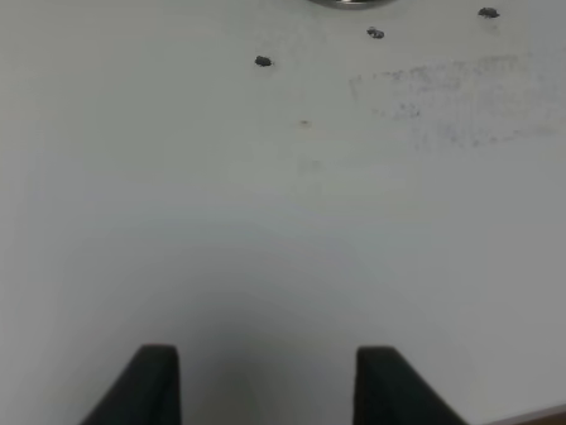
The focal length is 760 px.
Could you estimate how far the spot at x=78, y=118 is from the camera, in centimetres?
Around 40.9 centimetres.
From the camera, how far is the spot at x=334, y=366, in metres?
Around 0.340 metres.
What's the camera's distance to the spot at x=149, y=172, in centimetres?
Around 39.1 centimetres.
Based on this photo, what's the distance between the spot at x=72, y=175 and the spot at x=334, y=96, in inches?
Around 5.8 inches.
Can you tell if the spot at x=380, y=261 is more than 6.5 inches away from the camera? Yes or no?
Yes.
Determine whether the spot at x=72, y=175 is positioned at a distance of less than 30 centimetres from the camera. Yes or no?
No.
